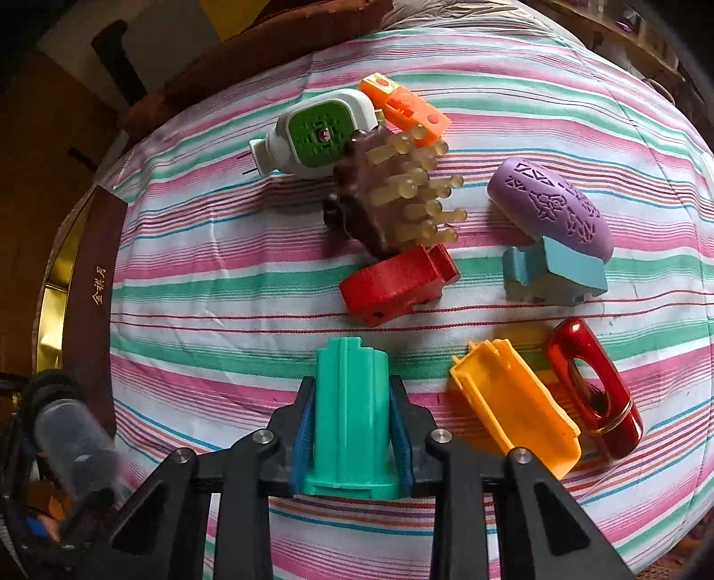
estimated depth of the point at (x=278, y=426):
8.5 cm
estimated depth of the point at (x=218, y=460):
7.0 cm
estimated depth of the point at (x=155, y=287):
18.1 cm
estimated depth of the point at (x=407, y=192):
8.7 cm
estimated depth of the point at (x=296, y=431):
8.2 cm
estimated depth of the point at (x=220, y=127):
21.8 cm
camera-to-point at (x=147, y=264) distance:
19.2 cm
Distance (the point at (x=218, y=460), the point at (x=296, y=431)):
2.8 cm
